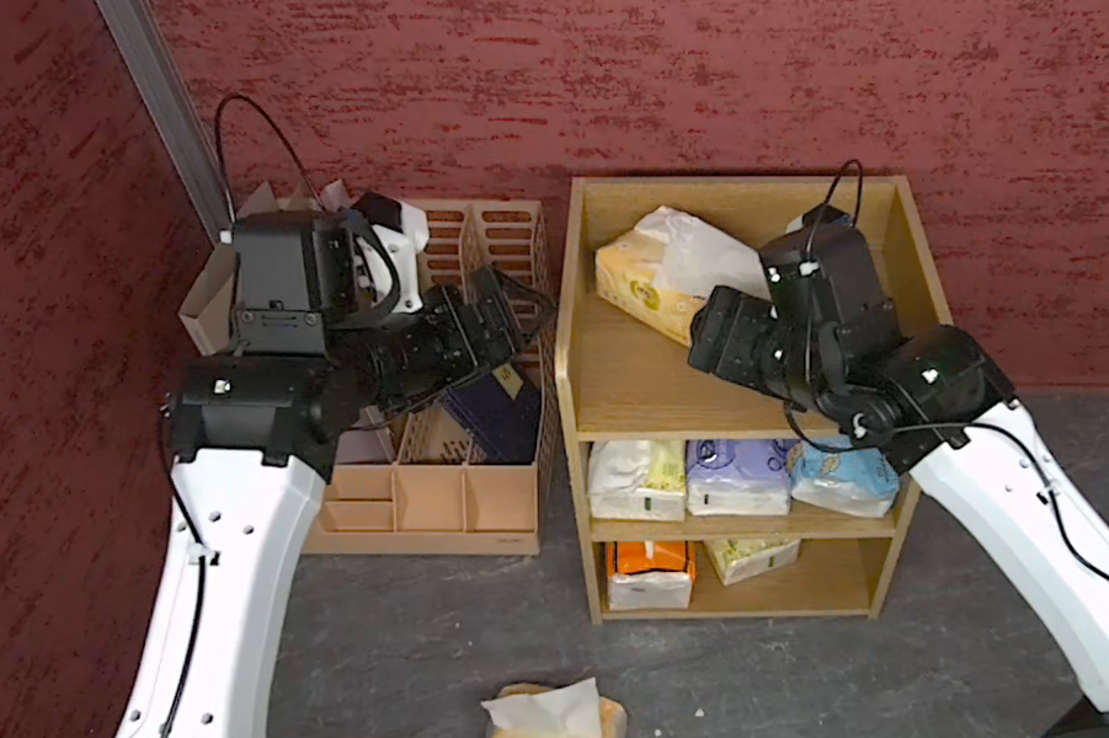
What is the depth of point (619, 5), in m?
0.87
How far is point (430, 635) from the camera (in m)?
0.99
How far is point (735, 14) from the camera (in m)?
0.87
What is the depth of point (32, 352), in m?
0.76
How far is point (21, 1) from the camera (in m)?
0.76
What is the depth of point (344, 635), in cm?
99.2
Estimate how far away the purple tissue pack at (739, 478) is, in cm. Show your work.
Physical span ≈ 10.5 cm
Edges: (684, 478), (794, 478)
Span in the image = 794 - 684 = 110 px
Focal length ≈ 890 px
Depth = focal length × physical span / span in the image = 890 × 10.5 / 110 = 85.0 cm
